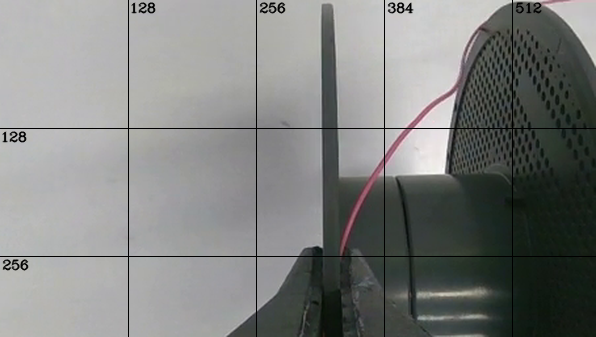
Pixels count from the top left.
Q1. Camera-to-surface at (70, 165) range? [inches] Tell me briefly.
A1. It's 16.0 inches away.

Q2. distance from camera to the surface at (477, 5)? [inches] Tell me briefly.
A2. 15.0 inches from the camera.

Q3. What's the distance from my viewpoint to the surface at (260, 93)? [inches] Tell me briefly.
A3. The camera is 15.5 inches from the surface at (260, 93).

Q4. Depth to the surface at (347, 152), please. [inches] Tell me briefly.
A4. 15.2 inches from the camera.

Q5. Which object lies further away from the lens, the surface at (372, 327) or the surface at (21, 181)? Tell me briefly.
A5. The surface at (21, 181) sits farther back.

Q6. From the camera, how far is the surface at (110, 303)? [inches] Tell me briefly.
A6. Maybe 15.8 inches.

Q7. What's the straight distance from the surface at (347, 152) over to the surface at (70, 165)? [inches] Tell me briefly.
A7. About 7.5 inches, straight-line.

